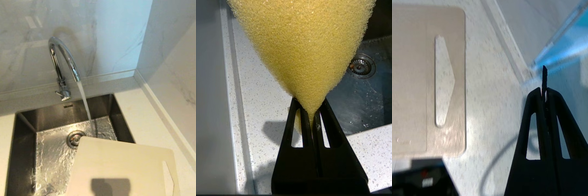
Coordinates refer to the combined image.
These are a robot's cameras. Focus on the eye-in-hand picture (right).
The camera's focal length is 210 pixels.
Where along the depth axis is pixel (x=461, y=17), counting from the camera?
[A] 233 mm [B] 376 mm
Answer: B
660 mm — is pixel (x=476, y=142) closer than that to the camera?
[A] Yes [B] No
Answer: A
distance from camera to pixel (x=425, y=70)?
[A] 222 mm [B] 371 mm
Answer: B
